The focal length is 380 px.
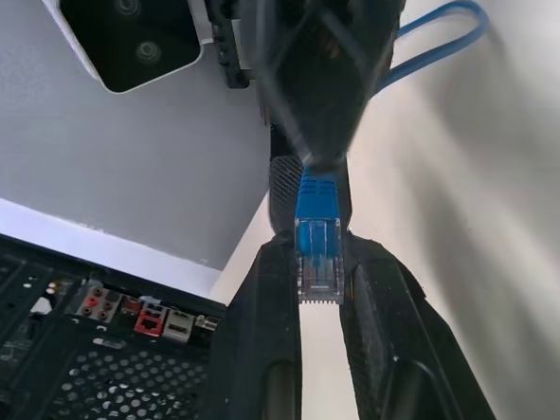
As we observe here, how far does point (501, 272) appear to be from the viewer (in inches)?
5.19

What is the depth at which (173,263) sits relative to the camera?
819 mm

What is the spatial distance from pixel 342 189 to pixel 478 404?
6.3cm

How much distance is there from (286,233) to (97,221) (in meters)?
0.782

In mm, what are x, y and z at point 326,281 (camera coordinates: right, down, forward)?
(11, 16, 86)

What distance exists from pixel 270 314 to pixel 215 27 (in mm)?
111

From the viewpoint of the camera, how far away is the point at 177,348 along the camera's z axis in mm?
291

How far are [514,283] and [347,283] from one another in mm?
79

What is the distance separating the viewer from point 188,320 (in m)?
0.320

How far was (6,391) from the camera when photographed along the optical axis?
0.712ft

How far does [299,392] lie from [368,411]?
1.6cm

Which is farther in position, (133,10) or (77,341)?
(77,341)

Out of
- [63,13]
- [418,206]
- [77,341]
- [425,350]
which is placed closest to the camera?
[425,350]

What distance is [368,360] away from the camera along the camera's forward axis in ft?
0.224

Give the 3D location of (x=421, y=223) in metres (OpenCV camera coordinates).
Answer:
(0.075, 0.007, 0.196)

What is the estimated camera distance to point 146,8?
12.5cm

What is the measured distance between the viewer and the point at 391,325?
64 mm

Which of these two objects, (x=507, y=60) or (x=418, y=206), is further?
(x=418, y=206)

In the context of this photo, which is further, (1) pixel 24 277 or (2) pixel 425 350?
(1) pixel 24 277

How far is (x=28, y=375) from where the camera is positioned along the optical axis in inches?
9.03

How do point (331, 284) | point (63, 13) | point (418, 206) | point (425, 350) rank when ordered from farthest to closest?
point (418, 206) → point (63, 13) → point (331, 284) → point (425, 350)

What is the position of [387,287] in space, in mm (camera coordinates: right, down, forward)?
(20, 15, 70)

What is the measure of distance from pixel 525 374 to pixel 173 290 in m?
0.290
